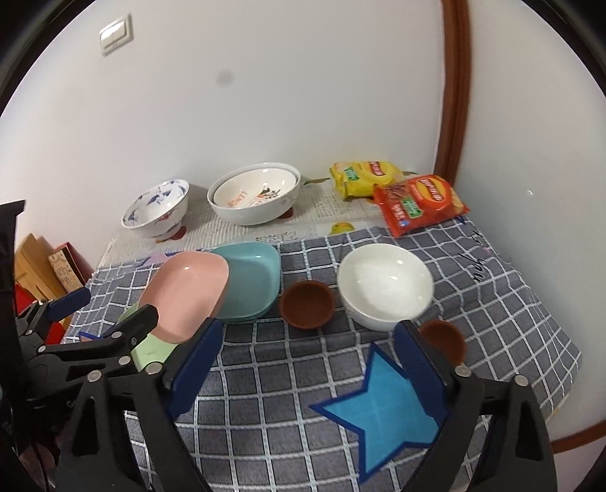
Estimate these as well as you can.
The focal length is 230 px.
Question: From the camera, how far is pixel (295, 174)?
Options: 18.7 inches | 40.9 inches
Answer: 18.7 inches

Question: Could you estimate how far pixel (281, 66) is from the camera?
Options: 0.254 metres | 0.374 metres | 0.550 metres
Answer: 0.374 metres

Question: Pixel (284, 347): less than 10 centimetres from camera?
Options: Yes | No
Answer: No

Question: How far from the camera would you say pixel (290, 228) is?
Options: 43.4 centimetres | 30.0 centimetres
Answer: 43.4 centimetres

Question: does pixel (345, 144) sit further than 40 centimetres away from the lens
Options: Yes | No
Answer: Yes

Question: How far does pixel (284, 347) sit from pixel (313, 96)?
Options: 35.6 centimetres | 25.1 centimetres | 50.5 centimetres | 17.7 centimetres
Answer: 50.5 centimetres

